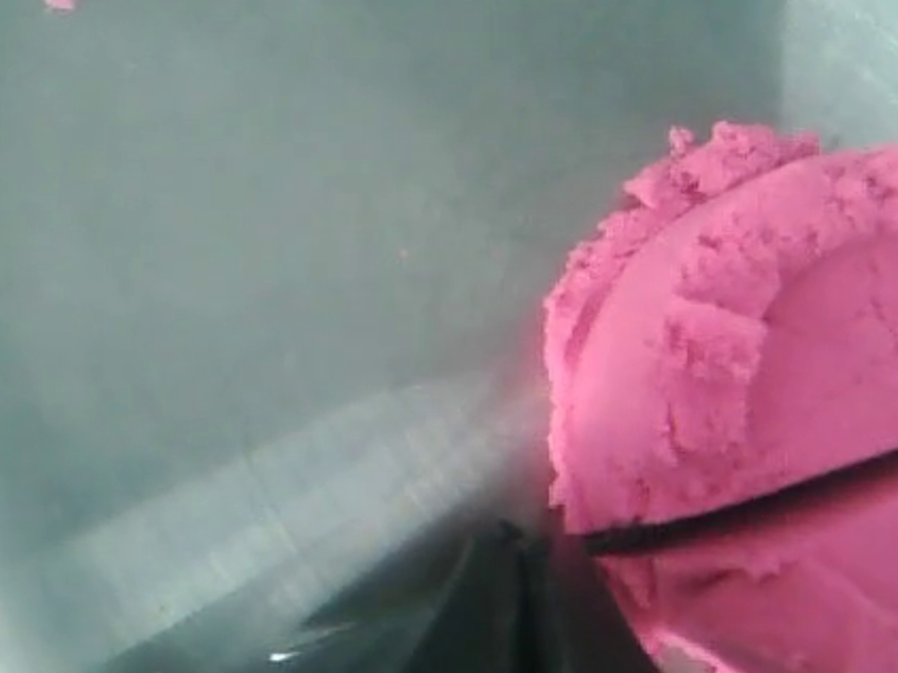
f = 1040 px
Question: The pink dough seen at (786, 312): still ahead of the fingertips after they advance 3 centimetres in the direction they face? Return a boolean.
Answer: False

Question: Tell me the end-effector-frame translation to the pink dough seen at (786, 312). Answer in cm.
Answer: Right by 3.0 centimetres / up by 3.1 centimetres / forward by 1.5 centimetres

